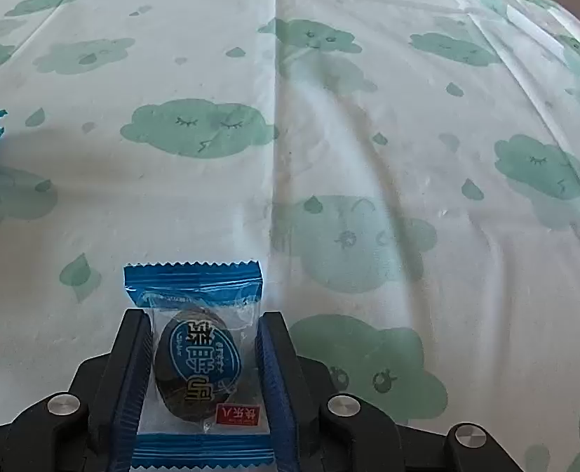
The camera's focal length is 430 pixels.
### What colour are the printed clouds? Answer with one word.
Green

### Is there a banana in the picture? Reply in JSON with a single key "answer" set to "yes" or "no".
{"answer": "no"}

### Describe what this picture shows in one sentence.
A black gripper is positioned around a small packet with a dark oval on it, lying on a pale cloth printed with clouds and drops.

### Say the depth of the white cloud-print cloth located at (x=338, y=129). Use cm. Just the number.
20.5

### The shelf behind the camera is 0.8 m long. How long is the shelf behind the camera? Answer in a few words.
0.8 m

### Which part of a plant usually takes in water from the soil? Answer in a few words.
The roots

